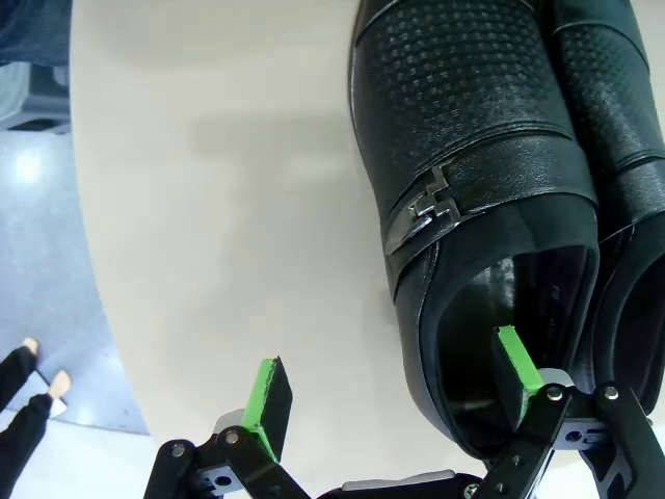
Depth of the spot at pixel (186, 337) from the viewer?
About 8.6 inches
Please tell me the depth of the spot at pixel (107, 159) as seen from the camera.
About 7.1 inches
Depth to the spot at pixel (614, 23), please.
About 5.0 inches
